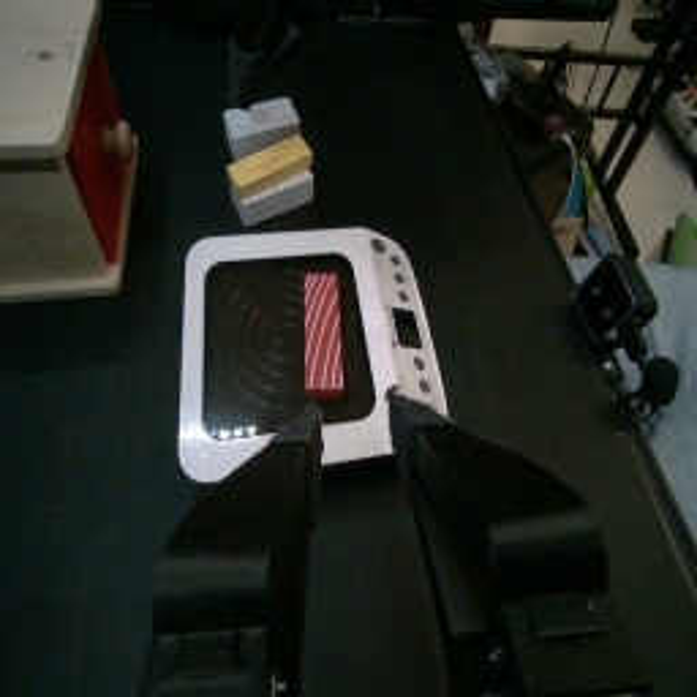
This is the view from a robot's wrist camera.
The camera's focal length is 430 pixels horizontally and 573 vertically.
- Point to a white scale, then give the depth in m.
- column 202, row 409, 0.262 m
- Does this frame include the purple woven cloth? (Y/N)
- N
